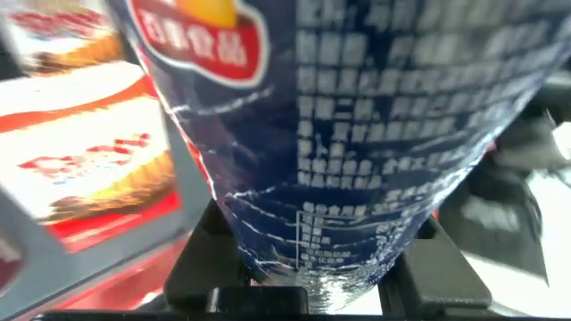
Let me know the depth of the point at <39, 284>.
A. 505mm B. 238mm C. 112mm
B
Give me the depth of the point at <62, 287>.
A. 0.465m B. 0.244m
B
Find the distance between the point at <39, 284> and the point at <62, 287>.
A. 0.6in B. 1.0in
A
